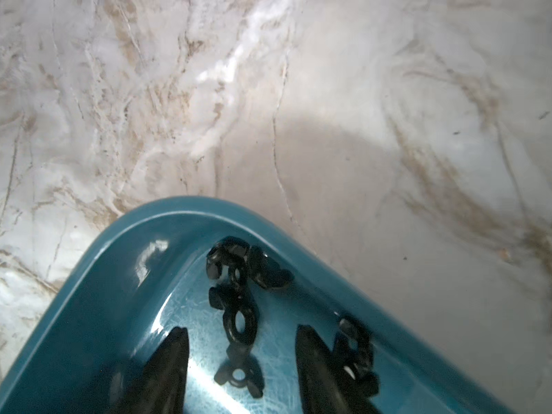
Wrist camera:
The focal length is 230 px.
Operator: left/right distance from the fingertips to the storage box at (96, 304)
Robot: left by 0.060 m
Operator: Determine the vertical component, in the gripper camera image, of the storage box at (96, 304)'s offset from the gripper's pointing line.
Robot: up by 0.013 m
